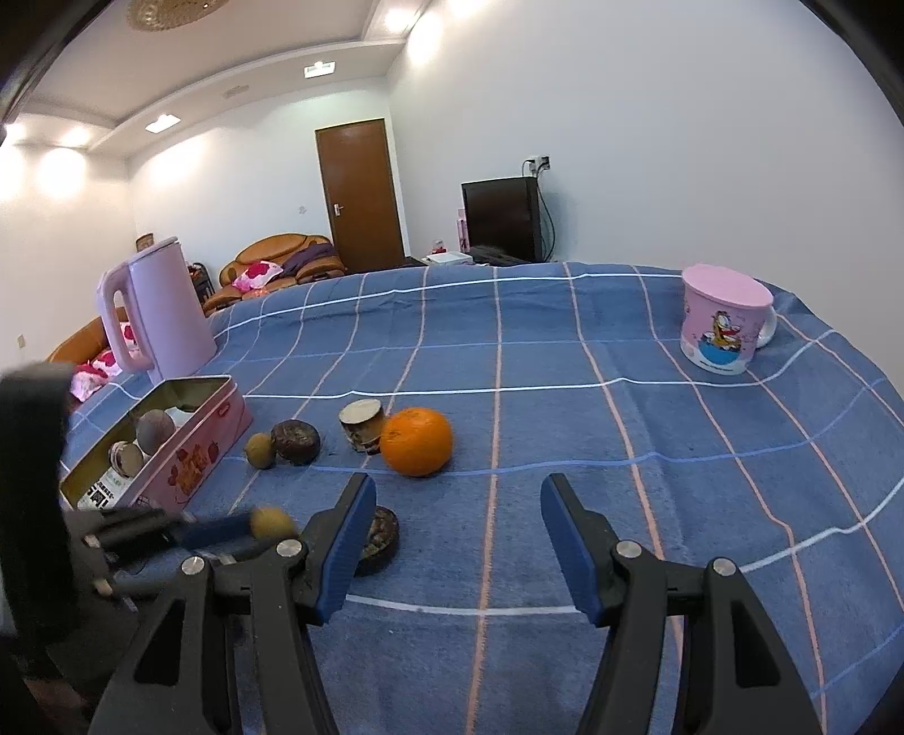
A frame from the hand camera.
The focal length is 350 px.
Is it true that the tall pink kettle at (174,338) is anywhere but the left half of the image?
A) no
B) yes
A
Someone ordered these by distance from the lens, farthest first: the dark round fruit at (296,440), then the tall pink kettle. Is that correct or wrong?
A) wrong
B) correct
A
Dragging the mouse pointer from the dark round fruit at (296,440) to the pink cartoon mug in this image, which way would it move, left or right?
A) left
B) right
B
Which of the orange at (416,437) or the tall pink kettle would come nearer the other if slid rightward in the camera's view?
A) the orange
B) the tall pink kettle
B
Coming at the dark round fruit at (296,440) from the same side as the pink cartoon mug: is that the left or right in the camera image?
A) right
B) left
A
